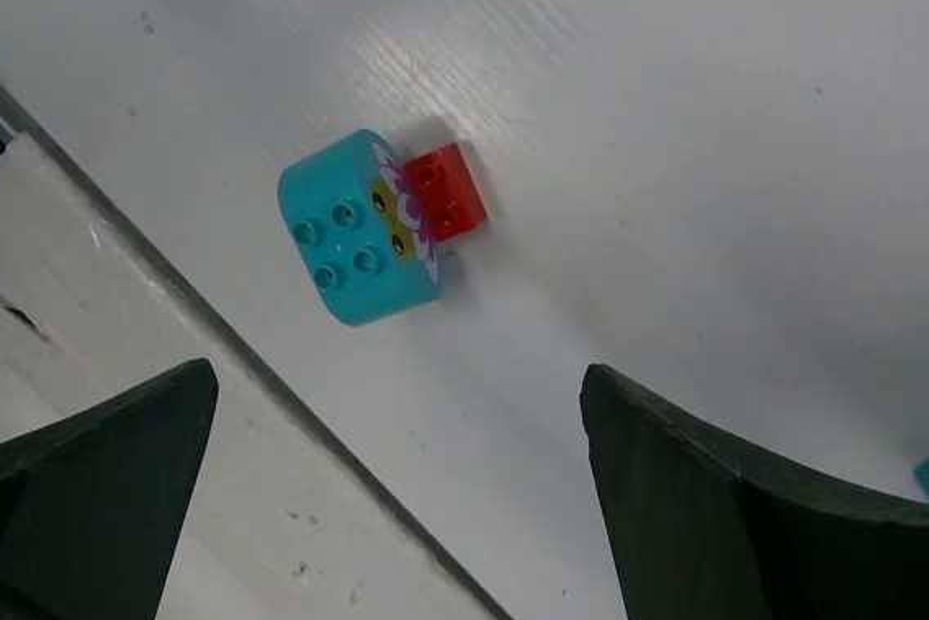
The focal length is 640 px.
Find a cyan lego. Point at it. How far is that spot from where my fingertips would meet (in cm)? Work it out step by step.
Where the fingertips would meet: at (395, 375), depth: about 14.9 cm
Cyan lego: at (360, 229), depth: about 20.5 cm
Forward = object depth - fingertip depth = 20.5 - 14.9 = 5.6 cm
Right of the fingertips: about -1.3 cm
Down from the fingertips: about -4.0 cm
Total distance = sqrt(forward^2 + right^2 + down^2) = sqrt(5.6^2 + (-1.3)^2 + (-4.0)^2) = 7.0 cm
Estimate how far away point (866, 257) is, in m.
0.207
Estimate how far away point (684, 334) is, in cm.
23.6
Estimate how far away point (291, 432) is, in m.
0.314
